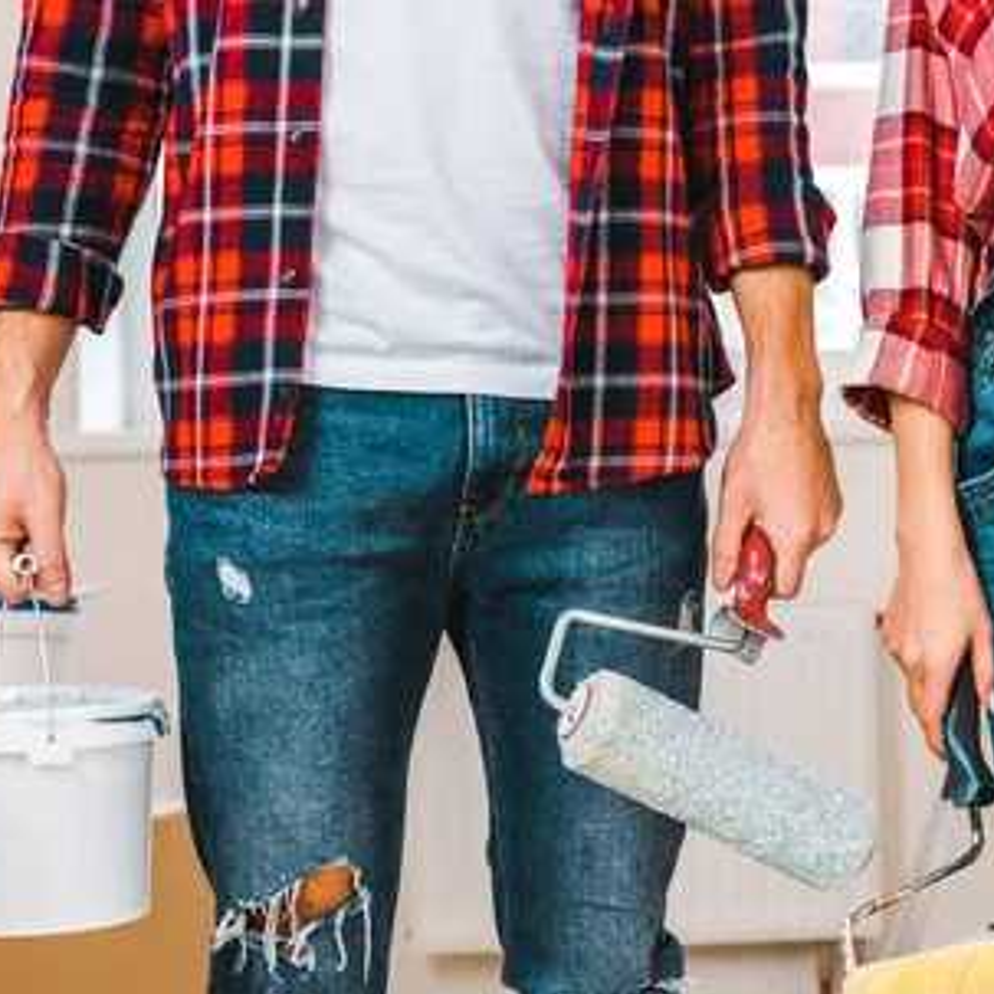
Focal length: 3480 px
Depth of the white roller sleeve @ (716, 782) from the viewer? 2.4m.
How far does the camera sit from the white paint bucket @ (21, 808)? 2.9m.
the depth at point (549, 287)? 2.6m.
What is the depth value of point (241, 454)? 2.5m.
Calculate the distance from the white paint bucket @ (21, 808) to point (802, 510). 0.7m.
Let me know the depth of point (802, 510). 2.6m.
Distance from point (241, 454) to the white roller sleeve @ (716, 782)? 0.4m.
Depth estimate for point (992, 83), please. 2.5m.
